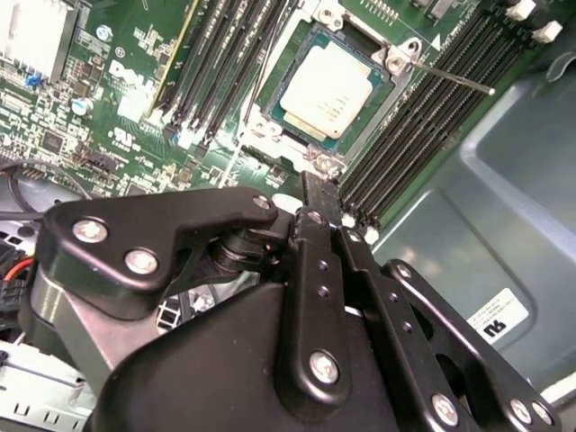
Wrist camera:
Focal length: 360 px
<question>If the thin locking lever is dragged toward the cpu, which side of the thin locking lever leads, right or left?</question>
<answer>Left</answer>
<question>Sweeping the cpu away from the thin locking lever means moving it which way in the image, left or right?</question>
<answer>Left</answer>
